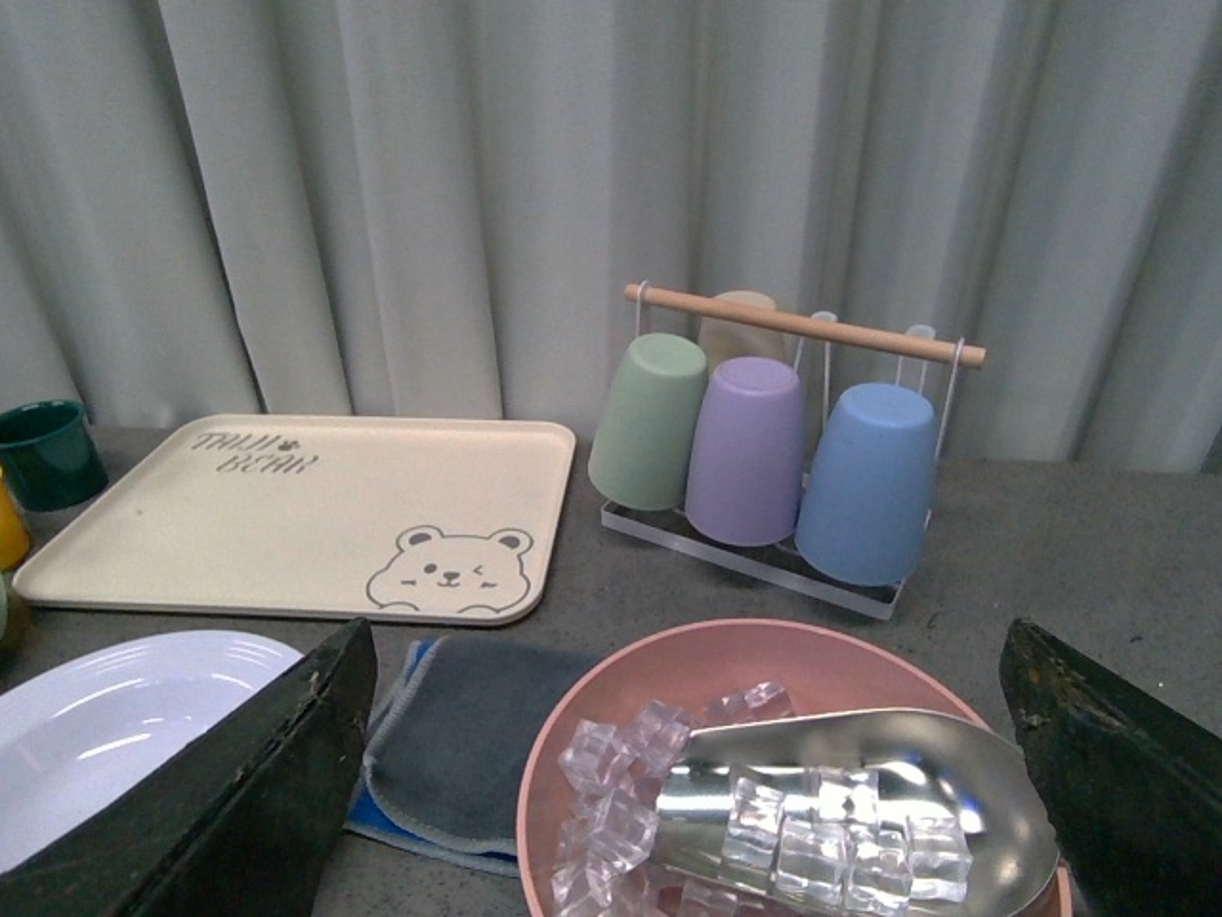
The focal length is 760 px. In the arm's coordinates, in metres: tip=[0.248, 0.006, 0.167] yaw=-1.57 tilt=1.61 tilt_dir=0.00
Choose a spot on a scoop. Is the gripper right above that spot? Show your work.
Scoop: pixel (802, 805)
Going straight down, the gripper lands: below the picture
Gap right in the picture ≈ 0.062 m
Gap up in the picture ≈ 0.125 m
Picture right, in the arm's axes = (cos(yaw), sin(yaw)) = (cos(-1.57), sin(-1.57)) = (0.001, -1.000)
Picture up, in the arm's axes = (-sin(yaw), cos(yaw)) = (1.000, 0.001)
Move = gap right × picture right + gap up × picture up = 0.062 × (0.001, -1.000) + 0.125 × (1.000, 0.001) = (0.125, -0.062) m
Target = tip + move = (0.248, 0.006) + (0.125, -0.062) = (0.373, -0.056) m
Distance to move = √(0.125² + (-0.062)²) = 0.140 m
Lined up (within 0.02 m)? 0.140 ≥ 0.02, so no
